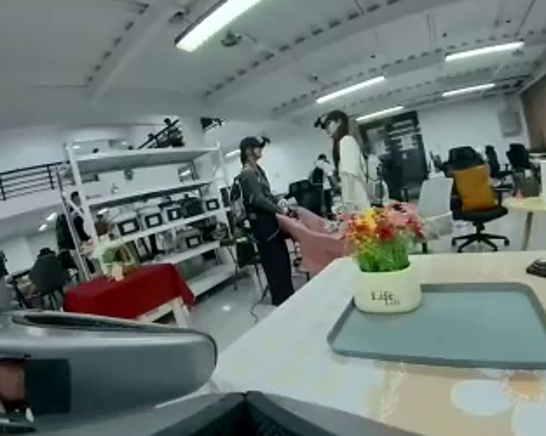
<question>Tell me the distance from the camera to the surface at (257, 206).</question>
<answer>2.22 m</answer>
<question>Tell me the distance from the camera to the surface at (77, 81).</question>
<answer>2.55 m</answer>
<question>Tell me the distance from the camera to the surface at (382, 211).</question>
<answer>0.50 m</answer>
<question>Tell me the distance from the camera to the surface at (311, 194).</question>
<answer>3.85 m</answer>
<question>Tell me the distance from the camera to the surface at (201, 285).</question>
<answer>3.11 m</answer>
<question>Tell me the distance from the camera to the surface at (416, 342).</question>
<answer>0.35 m</answer>
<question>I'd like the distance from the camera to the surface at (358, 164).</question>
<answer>2.02 m</answer>
